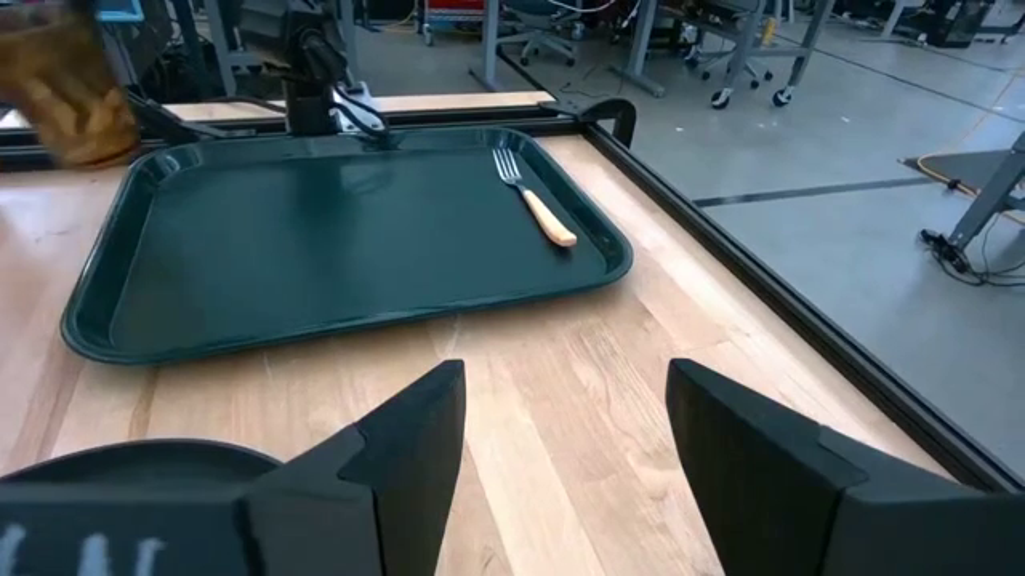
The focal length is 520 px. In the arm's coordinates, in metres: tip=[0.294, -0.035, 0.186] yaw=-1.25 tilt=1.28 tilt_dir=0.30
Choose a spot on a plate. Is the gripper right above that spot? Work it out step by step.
Plate: at (144, 464)
Spot straight below the gripper: below the image
Offset right in the image ≈ -0.201 m
Offset up in the image ≈ 0.085 m
Image right, in the arm's axes = (cos(yaw), sin(yaw)) = (cos(-1.25), sin(-1.25)) = (0.315, -0.949)
Image up, in the arm's axes = (-sin(yaw), cos(yaw)) = (0.949, 0.315)
Move = offset right × image right + offset up × image up = -0.201 × (0.315, -0.949) + 0.085 × (0.949, 0.315) = (0.017, 0.218) m
Target = tip + move = (0.294, -0.035) + (0.017, 0.218) = (0.311, 0.183) m
Length of the move = √(0.017² + 0.218²) = 0.219 m
Lined up (within 0.02 m)? 0.219 ≥ 0.02, so no
